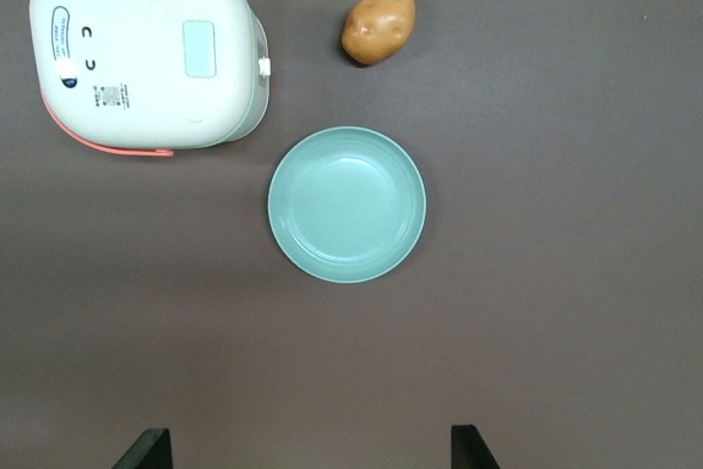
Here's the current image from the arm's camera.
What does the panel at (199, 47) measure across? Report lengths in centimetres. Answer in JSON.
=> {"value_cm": 2.5}
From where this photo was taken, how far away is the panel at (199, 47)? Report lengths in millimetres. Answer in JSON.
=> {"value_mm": 393}
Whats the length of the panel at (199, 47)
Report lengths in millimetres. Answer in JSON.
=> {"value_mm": 45}
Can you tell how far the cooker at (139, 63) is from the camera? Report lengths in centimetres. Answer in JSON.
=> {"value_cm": 39.5}
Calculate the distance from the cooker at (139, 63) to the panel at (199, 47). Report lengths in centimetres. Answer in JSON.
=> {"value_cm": 5.3}
